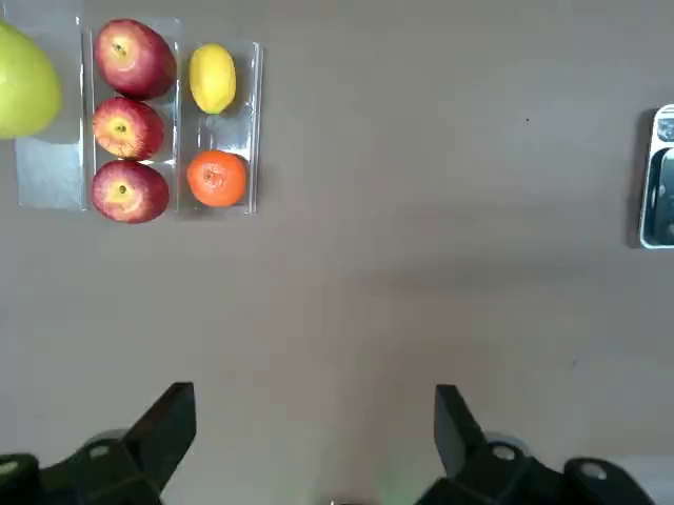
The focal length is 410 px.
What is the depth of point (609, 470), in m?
0.09
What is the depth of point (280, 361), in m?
0.66
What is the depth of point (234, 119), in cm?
58.1
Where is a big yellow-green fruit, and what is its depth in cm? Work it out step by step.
Pixel: (28, 79)
Edge pixels: (30, 39), (30, 134)
Apparent span = 134 - 39 = 95 px
Physical span ≈ 9.2 cm
Distance = focal length * physical span / apparent span = 410 * 9.2 / 95 = 39.7 cm
